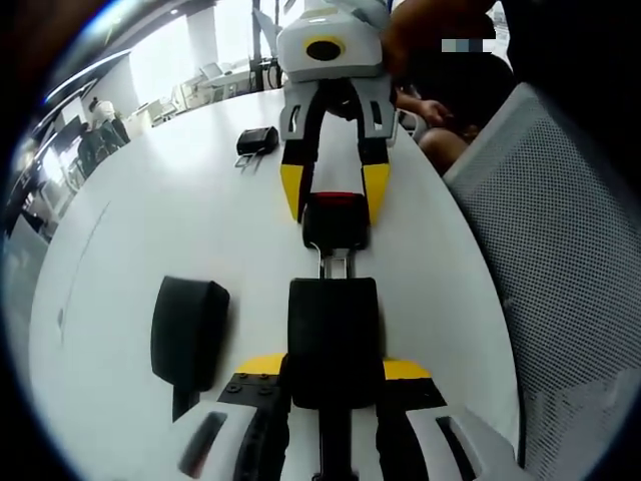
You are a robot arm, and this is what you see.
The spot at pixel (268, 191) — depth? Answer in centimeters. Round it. 20
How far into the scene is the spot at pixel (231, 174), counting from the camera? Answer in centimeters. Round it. 22
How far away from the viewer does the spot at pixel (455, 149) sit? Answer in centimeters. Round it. 44
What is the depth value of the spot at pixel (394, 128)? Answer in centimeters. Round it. 14
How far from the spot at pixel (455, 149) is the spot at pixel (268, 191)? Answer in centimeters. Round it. 50
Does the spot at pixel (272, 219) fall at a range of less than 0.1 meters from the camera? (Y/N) N
